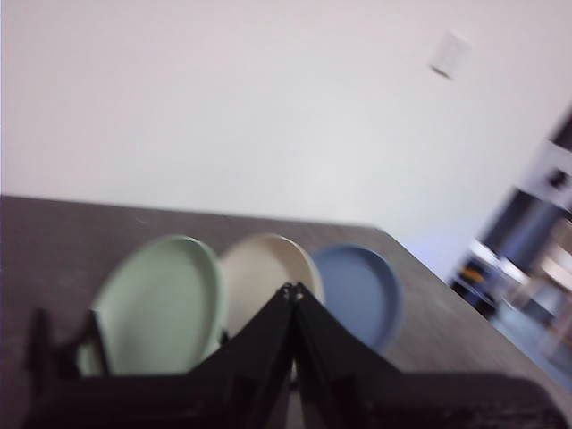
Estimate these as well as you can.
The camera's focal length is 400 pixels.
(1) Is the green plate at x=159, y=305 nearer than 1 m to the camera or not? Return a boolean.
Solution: True
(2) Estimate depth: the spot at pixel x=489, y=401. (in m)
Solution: Around 0.053 m.
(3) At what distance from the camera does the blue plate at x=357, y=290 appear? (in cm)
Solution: Around 61.3 cm.
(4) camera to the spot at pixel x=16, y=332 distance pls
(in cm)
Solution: Around 46.8 cm.
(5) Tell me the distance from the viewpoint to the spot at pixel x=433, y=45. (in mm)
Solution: Around 926 mm.
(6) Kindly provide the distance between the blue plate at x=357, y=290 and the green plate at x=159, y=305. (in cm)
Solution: Around 29.1 cm.
